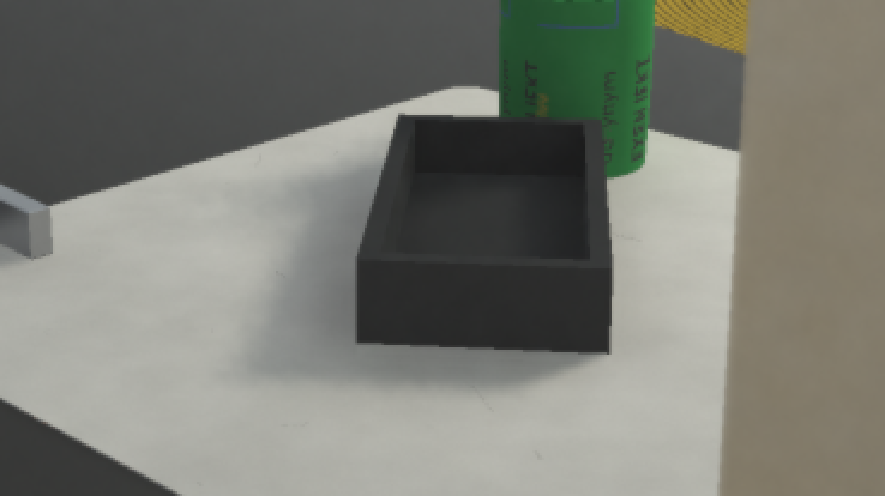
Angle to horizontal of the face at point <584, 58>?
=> About 90 deg
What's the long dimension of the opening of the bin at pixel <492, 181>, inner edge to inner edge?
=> About 16.7 centimeters
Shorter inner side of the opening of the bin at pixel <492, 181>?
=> About 7.5 centimeters
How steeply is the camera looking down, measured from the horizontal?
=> About 21 deg
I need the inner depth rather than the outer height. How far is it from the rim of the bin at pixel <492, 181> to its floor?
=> About 2.5 centimeters
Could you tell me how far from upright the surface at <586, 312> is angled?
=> About 0 deg
